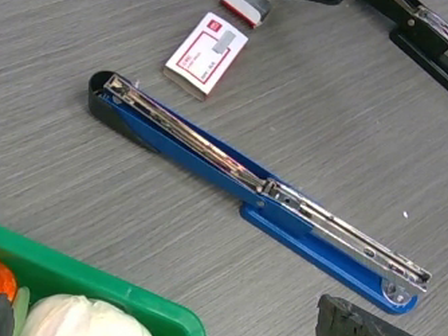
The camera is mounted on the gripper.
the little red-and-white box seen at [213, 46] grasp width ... 38 millimeters
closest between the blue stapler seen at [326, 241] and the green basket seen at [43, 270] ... the green basket
